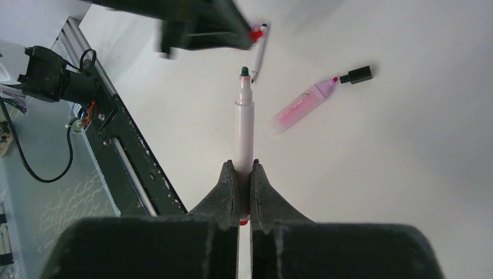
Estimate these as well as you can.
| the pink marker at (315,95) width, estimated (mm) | 24 |
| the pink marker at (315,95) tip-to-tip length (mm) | 100 |
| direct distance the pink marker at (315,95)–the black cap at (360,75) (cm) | 5.3 |
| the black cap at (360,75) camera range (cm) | 28.0 |
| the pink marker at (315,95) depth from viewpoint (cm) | 30.2 |
